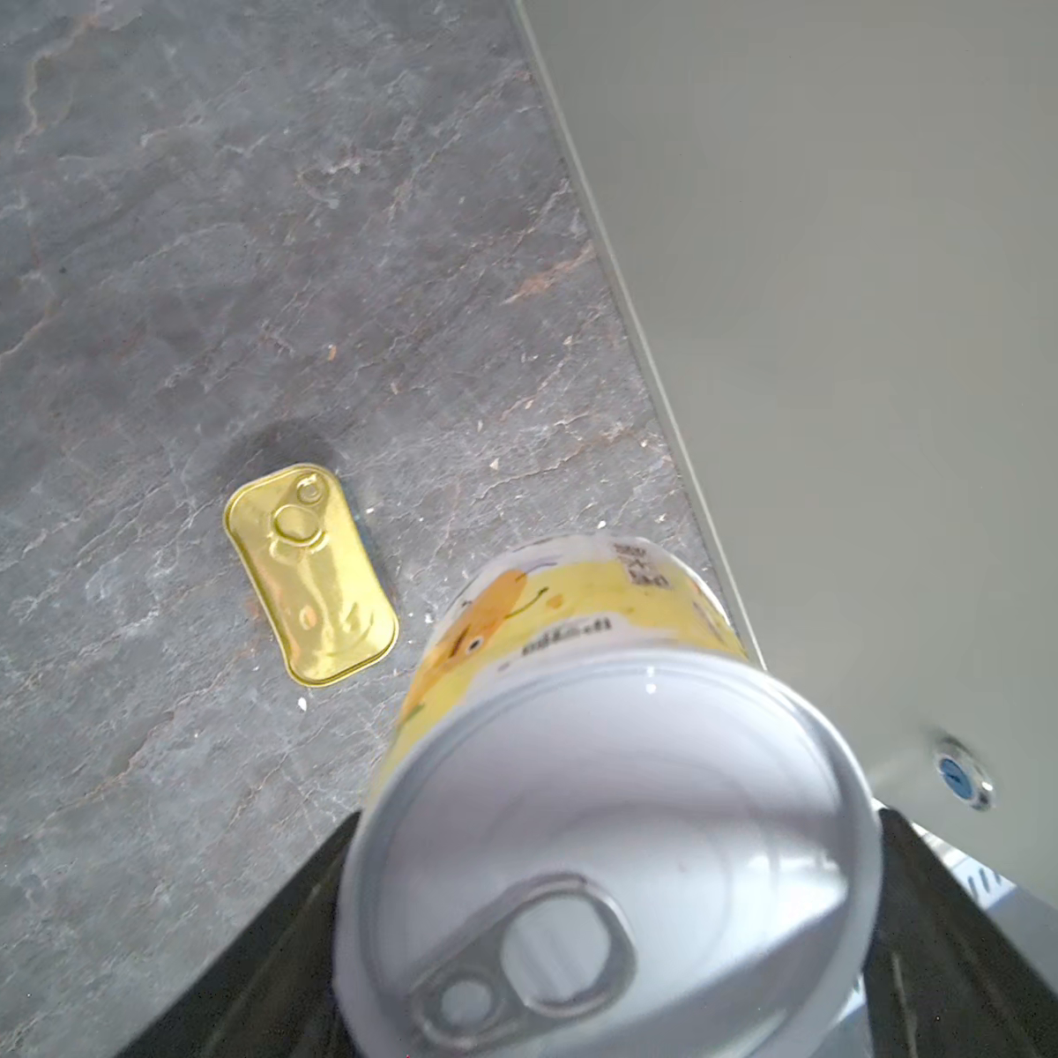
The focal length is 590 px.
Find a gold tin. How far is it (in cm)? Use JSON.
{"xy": [286, 512], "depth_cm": 29.4}
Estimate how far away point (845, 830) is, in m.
0.080
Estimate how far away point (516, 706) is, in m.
0.070
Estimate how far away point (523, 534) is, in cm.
36.9
